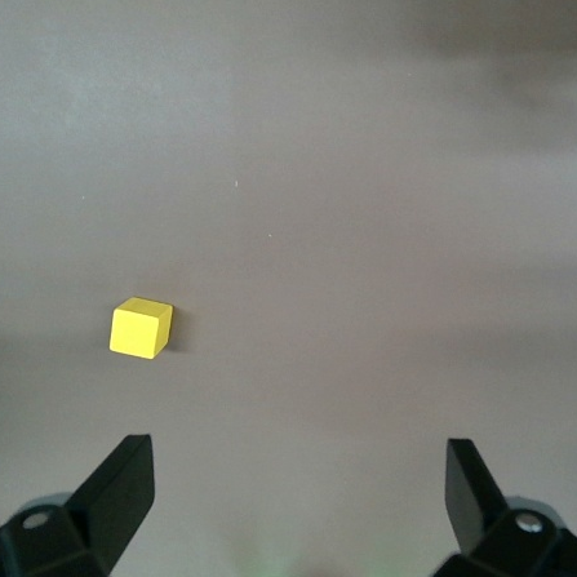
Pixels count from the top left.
[request] Before I do anything, I need to know how wide the yellow block at (141, 331) is.
[reply] 0.061 m
[request] How far off is the yellow block at (141, 331) from whoever took this picture?
[reply] 0.538 m
